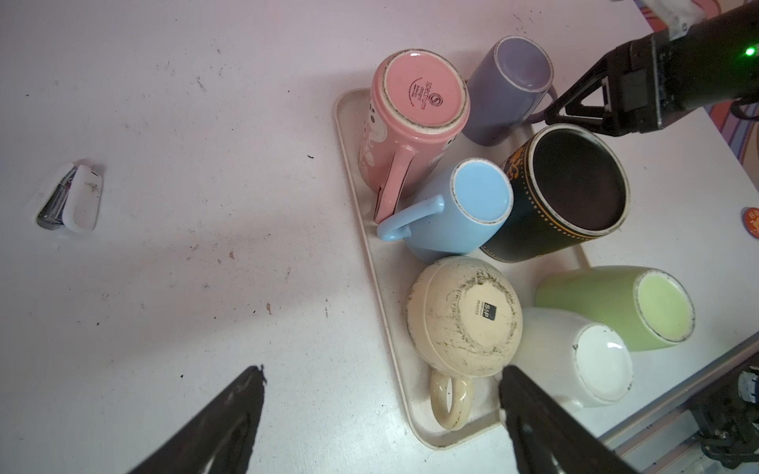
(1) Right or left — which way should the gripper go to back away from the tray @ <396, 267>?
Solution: Left
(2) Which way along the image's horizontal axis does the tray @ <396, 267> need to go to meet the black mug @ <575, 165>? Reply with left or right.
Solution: Right
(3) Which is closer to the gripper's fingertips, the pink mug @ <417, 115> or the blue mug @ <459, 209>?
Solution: The blue mug
